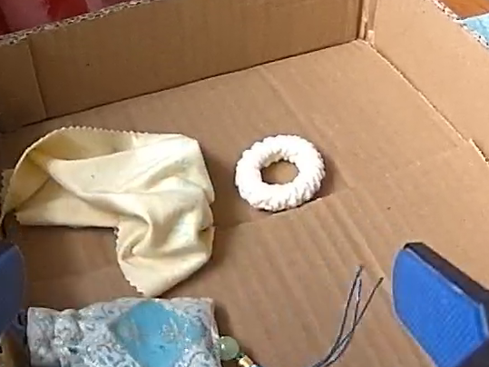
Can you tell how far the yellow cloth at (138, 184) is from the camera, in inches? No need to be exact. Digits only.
12
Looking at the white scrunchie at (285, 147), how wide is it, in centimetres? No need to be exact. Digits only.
4
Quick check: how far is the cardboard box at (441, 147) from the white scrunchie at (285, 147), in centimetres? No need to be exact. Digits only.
9
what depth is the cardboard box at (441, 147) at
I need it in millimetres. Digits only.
348
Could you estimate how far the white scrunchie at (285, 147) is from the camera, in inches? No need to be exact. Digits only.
13
